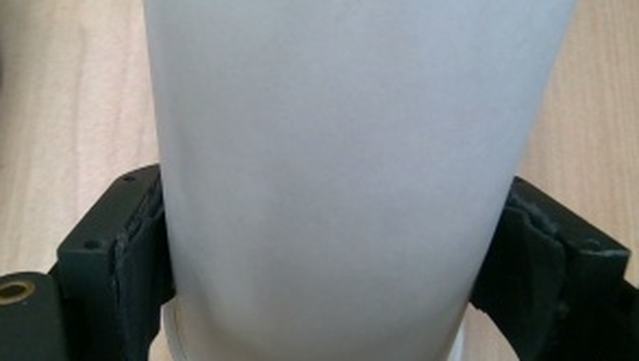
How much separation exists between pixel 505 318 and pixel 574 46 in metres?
0.16

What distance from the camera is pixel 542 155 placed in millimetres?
187

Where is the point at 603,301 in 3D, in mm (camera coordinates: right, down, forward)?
(39, 17, 69)

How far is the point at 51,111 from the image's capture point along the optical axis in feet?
0.50

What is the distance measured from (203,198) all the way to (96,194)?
0.10 meters

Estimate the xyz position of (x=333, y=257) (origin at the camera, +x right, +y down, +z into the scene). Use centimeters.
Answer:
(0.2, 1.0, 6.2)

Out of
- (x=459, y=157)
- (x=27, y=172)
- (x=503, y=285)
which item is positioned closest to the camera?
(x=459, y=157)

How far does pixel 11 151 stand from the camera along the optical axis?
0.482 ft

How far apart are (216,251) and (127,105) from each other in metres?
0.11

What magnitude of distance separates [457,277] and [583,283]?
0.054 feet

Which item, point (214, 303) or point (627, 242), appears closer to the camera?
point (214, 303)

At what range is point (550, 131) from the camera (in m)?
0.19

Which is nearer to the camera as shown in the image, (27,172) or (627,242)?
(27,172)

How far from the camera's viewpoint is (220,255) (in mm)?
67

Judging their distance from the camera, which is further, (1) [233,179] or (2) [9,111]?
(2) [9,111]

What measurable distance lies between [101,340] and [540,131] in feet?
0.57

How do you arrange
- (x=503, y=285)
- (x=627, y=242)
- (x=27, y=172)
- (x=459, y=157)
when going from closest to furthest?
(x=459, y=157), (x=503, y=285), (x=27, y=172), (x=627, y=242)

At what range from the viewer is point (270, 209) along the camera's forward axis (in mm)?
60

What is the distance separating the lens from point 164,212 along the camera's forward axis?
0.08m

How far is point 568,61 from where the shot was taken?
0.20 m

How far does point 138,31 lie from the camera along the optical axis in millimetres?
165

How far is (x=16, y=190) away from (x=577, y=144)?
0.665 ft

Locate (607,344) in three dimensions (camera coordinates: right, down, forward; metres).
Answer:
(0.039, 0.023, 0.068)
